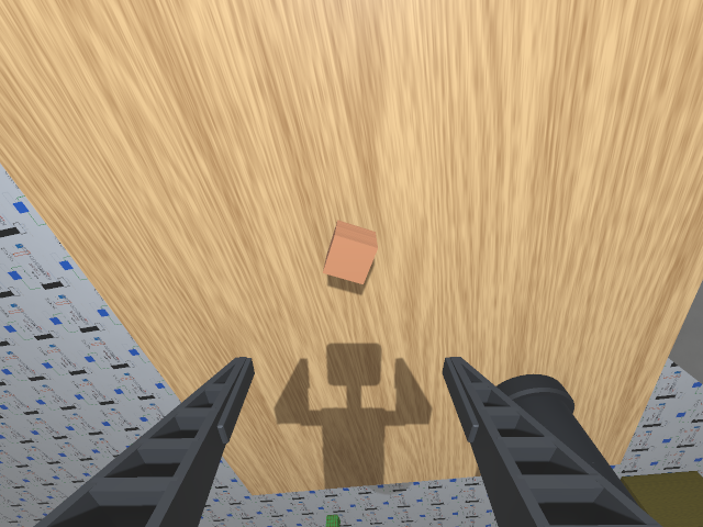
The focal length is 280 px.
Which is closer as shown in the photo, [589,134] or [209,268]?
[589,134]

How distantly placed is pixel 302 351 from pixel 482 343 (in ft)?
0.613

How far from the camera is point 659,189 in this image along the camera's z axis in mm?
209

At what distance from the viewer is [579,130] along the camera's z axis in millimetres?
191

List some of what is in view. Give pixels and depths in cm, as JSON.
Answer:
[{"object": "block", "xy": [350, 253], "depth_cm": 20.2}]

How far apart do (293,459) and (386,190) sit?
39.4cm

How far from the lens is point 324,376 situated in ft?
1.019

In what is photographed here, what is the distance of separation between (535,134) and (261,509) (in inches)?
103.77

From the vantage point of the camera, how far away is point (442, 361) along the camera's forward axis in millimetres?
297

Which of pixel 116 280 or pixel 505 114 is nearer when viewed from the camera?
pixel 505 114

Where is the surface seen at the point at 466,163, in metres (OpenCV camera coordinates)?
(0.084, -0.073, 0.202)

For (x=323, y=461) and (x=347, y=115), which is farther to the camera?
(x=323, y=461)

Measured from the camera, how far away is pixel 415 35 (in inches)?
6.64

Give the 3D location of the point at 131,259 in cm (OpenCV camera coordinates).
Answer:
(-19.5, -0.3, 24.5)

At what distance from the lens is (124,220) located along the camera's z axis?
0.228 metres

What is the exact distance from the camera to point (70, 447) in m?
1.613

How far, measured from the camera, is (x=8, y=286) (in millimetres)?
1086

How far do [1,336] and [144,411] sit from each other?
67.8cm
